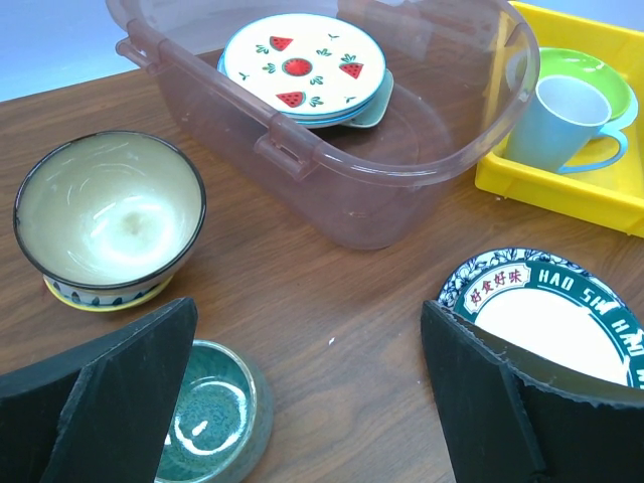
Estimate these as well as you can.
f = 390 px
<question>Is point column 363, row 154 nearer the camera than the mug at pixel column 206, row 423 is? (Y/N)</question>
<answer>N</answer>
<question>Is point column 55, row 319 nearer the camera than point column 584, row 242 is? (Y/N)</question>
<answer>Y</answer>
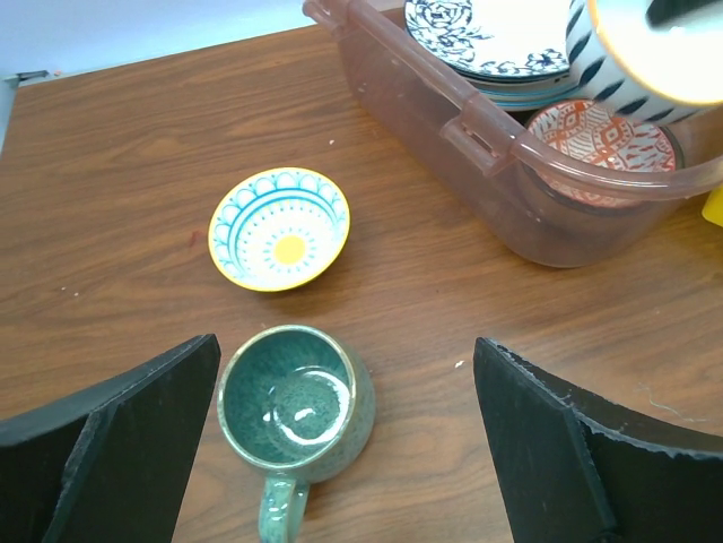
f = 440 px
<question>Is point column 530, row 186 nearer the camera than point column 623, row 333 is? (Y/N)</question>
<answer>Y</answer>
<question>Is point column 158, row 91 nearer the camera than the teal mug at pixel column 296, row 405 is? (Y/N)</question>
<answer>N</answer>
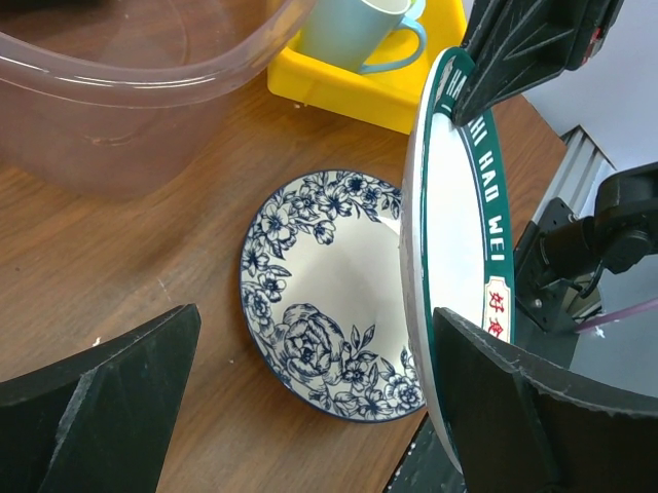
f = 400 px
<question>Is the pale mug at pixel column 359, row 31 nearer the camera than point column 541, row 240 is? (Y/N)</question>
<answer>Y</answer>
<question>Is point column 599, row 259 nearer the camera than point column 561, row 138 is? (Y/N)</question>
<answer>Y</answer>
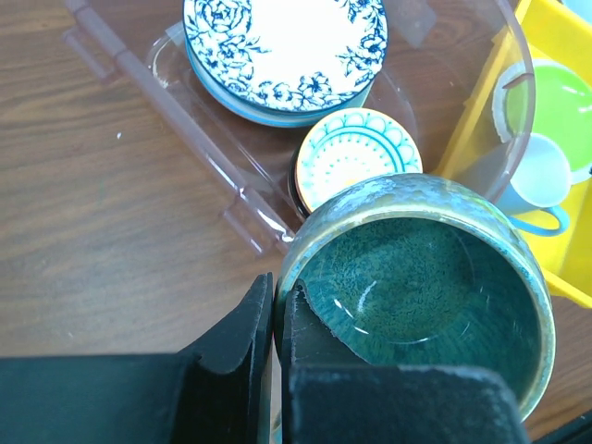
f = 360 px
<question>Is the lime-green plate at pixel column 554, row 101 nearer the camera than point column 311, row 21 is? (Y/N)</question>
<answer>N</answer>
<question>Is point column 190, row 102 nearer the camera than point column 111, row 421 is? (Y/N)</question>
<answer>N</answer>
